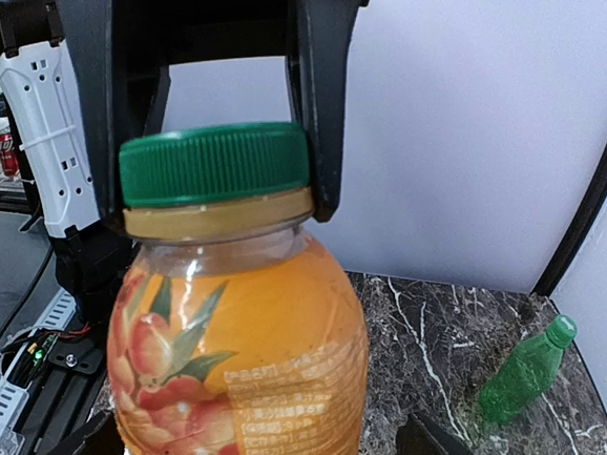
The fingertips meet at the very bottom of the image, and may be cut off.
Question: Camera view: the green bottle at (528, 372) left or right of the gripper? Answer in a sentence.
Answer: For the green bottle at (528, 372), it's right.

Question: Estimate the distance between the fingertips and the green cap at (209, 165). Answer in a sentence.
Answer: I estimate 0.08 m.

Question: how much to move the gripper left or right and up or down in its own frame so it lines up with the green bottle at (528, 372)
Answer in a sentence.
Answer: Aligning the claw with the green bottle at (528, 372) in the gripper's own frame takes 0.28 m to the right and 0.15 m down.

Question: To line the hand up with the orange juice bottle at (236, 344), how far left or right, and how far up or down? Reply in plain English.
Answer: 0.00 m to the left and 0.05 m up in the gripper's frame.

